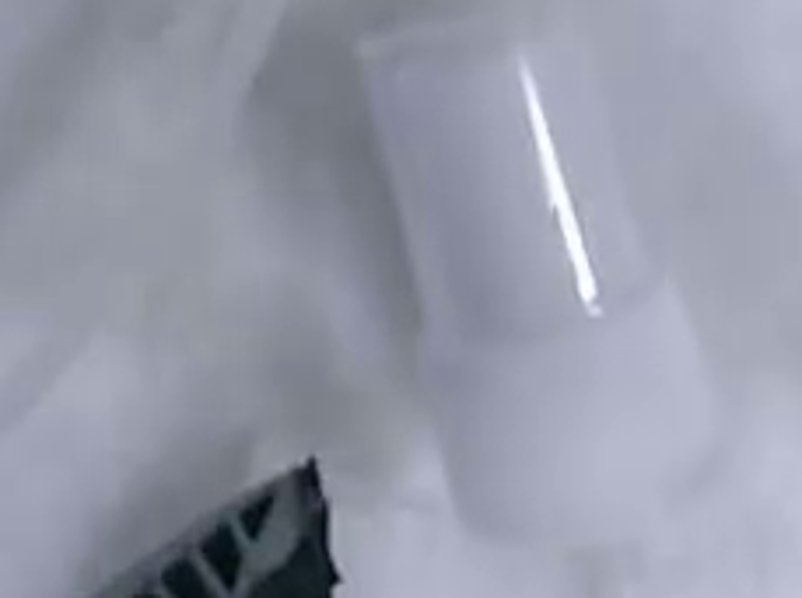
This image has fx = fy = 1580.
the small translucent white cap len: 48 mm
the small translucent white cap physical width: 21 mm
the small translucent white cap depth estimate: 141 mm
